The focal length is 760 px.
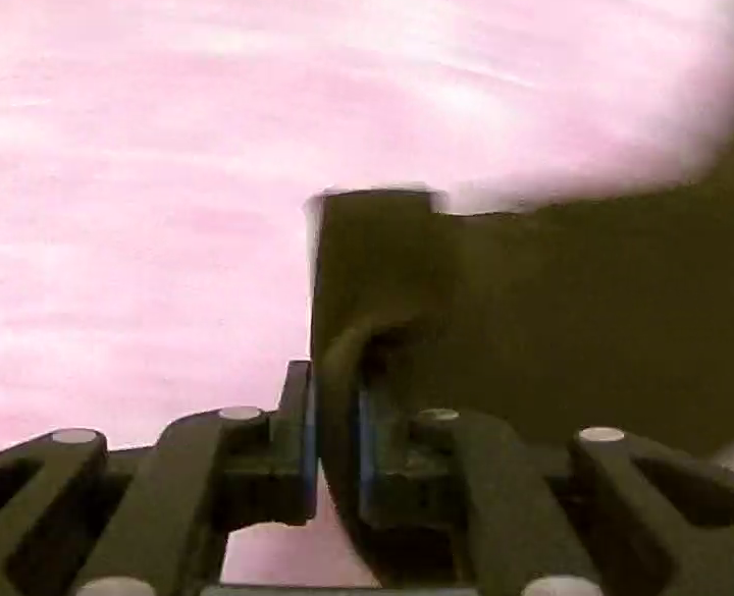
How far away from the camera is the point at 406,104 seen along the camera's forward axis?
1.216 feet

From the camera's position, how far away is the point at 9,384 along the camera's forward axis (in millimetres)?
307

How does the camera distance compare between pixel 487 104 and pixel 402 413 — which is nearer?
pixel 402 413

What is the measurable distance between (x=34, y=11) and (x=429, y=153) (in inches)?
11.53

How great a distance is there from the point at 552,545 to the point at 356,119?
1.034ft

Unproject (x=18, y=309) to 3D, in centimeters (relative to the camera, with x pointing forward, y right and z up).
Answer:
(32.8, -16.0, -0.8)

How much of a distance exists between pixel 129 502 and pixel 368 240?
111mm

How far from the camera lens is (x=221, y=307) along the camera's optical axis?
317 millimetres

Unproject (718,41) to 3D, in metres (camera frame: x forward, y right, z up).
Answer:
(0.369, 0.193, 0.136)

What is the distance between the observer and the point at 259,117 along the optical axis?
37.4cm

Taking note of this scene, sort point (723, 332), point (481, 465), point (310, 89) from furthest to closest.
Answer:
point (310, 89) → point (723, 332) → point (481, 465)

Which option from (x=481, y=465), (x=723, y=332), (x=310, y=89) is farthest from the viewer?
(x=310, y=89)

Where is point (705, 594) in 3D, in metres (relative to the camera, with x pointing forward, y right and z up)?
(0.063, 0.032, -0.028)

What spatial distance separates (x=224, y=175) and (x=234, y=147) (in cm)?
1.8

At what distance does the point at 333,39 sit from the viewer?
1.314 ft

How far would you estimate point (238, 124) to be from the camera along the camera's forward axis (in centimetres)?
37.3

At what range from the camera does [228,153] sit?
0.36 meters

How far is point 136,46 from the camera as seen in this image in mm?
415

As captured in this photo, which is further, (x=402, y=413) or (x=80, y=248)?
(x=80, y=248)

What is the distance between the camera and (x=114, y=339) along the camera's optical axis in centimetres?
31.3

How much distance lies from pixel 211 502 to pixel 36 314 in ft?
0.89

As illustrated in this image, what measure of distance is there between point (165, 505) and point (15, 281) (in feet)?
0.96

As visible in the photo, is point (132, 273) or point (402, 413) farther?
point (132, 273)
